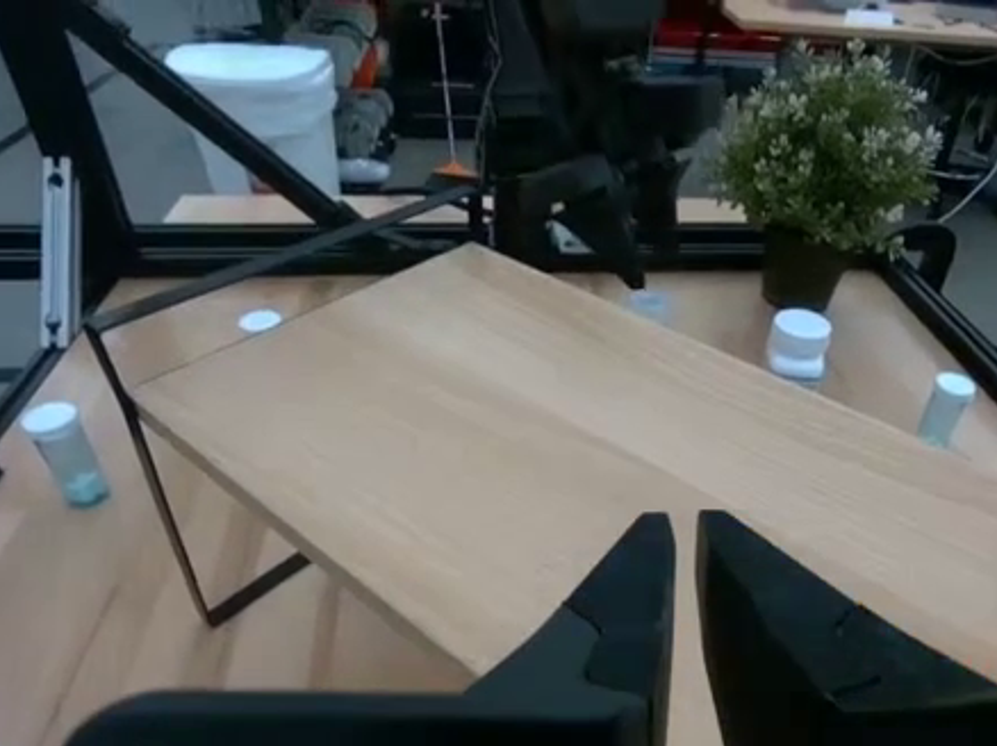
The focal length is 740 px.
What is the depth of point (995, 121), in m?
3.139
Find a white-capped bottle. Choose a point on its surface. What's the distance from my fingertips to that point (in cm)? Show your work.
Where the fingertips would meet: pixel (682, 538), depth ≈ 10.9 cm
White-capped bottle: pixel (797, 344), depth ≈ 49.1 cm
Ahead = object depth - fingertip depth = 49.1 - 10.9 = 38.2 cm
Right of the fingertips ≈ 11.4 cm
Down from the fingertips ≈ -6.4 cm
Distance = √(ahead² + right² + down²) = √(38.2² + 11.4² + (-6.4)²) = 40.4 cm
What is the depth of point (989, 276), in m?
2.649
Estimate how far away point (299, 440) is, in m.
0.278
